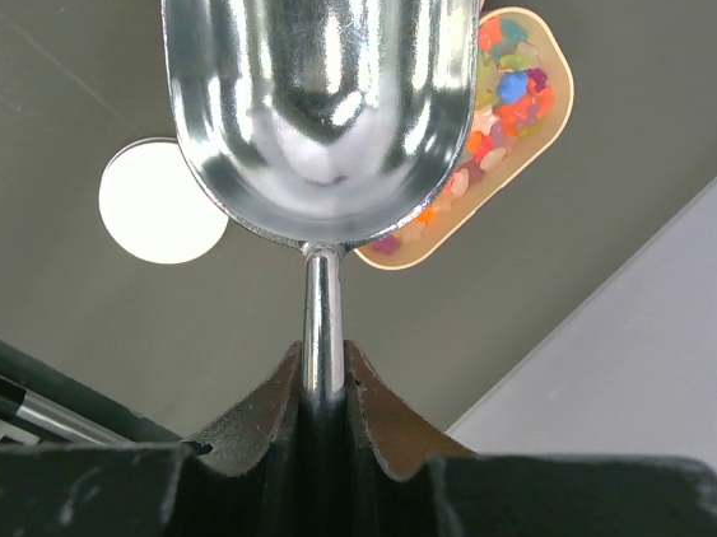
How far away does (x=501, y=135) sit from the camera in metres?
0.371

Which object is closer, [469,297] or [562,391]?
[469,297]

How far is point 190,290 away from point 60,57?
0.172 metres

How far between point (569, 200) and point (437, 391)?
0.213 m

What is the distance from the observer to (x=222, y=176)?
0.349ft

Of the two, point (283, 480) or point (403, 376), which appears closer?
point (283, 480)

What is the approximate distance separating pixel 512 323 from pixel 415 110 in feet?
1.335

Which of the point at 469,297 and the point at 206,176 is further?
the point at 469,297

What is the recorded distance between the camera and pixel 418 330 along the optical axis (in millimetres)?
449

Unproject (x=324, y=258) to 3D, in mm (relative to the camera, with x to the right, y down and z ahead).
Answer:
(-7, -2, 105)

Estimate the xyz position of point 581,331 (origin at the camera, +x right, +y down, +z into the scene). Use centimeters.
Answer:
(22.3, 6.3, 50.6)

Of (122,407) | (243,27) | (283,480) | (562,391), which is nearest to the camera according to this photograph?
(283,480)

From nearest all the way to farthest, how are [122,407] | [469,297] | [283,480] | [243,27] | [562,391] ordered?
[283,480] → [243,27] → [122,407] → [469,297] → [562,391]

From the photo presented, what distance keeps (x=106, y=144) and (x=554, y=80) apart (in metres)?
0.305

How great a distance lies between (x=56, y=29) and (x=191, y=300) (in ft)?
0.637

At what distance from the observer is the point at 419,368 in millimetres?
467

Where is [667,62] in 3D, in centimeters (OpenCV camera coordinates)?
(25.0, -16.6, 41.4)

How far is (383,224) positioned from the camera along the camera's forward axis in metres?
0.110

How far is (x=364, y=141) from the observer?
104mm

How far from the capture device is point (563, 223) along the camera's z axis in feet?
1.471

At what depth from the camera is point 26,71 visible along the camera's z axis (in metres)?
0.290

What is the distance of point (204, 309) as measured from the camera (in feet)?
1.253

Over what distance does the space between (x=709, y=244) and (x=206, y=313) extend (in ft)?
1.538
